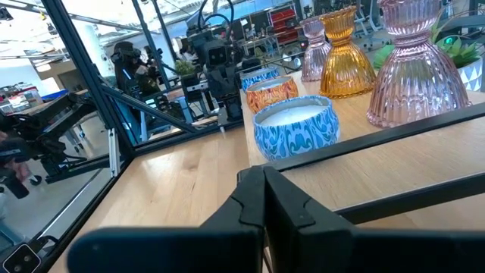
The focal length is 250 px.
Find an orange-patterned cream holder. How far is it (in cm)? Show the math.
Location: (276, 89)
Edge pixels: (247, 101), (294, 82)
Size in the image = √((294 − 247)² + (101 − 82)²) = 51 px
Real size ≈ 5.8 cm
Distance = focal length × real size ÷ size in the image = 250 × 5.8 ÷ 51 = 28.4 cm
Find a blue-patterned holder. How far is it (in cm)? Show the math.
Location: (285, 140)
Edge pixels: (255, 137), (336, 114)
Size in the image = √((336 − 255)² + (137 − 114)²) = 84 px
Real size ≈ 5.7 cm
Distance = focal length × real size ÷ size in the image = 250 × 5.7 ÷ 84 = 17.0 cm
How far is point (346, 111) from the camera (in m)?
0.243
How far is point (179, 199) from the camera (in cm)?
46.9
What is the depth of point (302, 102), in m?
0.199
